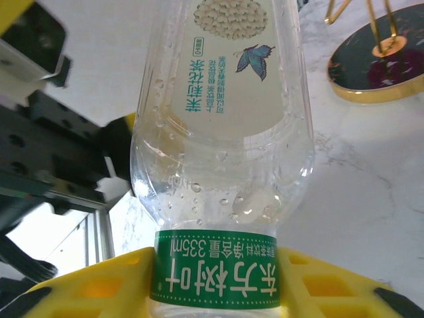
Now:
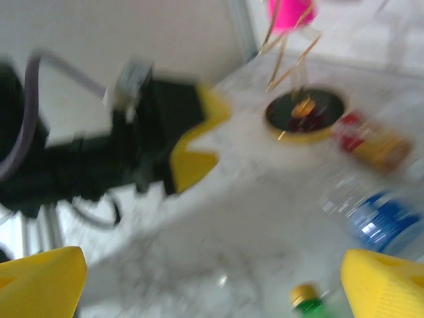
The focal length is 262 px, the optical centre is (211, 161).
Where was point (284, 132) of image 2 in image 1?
[361, 91]
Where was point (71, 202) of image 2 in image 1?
moved
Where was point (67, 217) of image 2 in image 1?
[121, 228]
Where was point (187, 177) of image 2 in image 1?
hidden
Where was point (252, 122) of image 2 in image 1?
[313, 84]
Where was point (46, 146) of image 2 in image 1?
moved
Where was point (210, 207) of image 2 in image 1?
hidden
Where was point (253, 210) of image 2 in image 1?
[327, 208]
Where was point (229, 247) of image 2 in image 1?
hidden
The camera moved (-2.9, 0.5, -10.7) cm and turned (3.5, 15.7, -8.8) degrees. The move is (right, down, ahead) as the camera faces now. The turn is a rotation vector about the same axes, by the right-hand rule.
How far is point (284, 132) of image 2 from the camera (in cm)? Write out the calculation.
In image 1: (361, 91)
Lens distortion: small
Without the rotation = (361, 91) rotated by (-3.5, -15.7, 8.8) degrees = (282, 130)
Disparity in x = 282 - 284 = -2 px, too small to triangulate
Depth by eye: about 47.0 cm
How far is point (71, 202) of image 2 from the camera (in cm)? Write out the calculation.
In image 1: it moved, so can't triangulate
Depth by eye: about 23.0 cm
